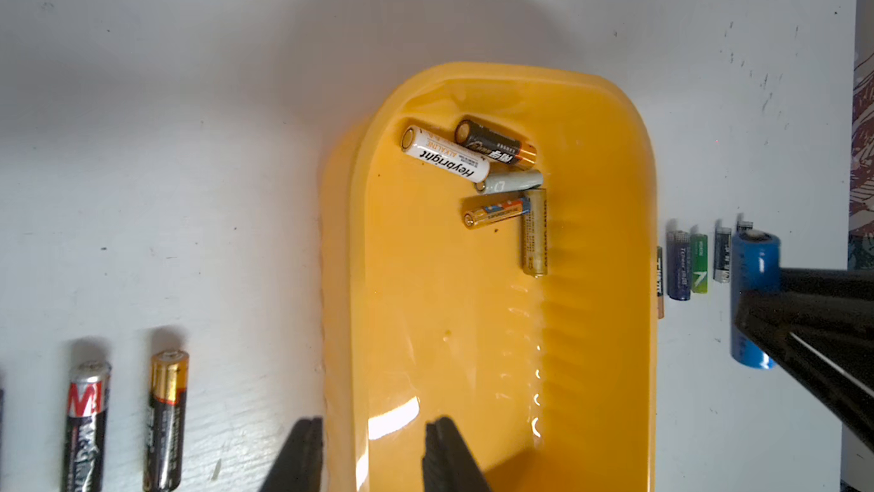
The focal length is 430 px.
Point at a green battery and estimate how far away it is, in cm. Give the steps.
Location: (698, 236)
Opposite edges: (698, 234), (700, 293)
Span in pixels = sqrt((700 - 698)^2 + (293 - 234)^2) = 59 px
Actual span ≈ 4.5 cm
Depth = focal length * actual span / span in pixels = 430 * 4.5 / 59 = 32.8 cm
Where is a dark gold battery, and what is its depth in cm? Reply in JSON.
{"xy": [169, 363], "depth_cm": 16.5}
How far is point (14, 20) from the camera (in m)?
0.150
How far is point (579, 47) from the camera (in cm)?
27.7
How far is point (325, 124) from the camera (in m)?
0.201
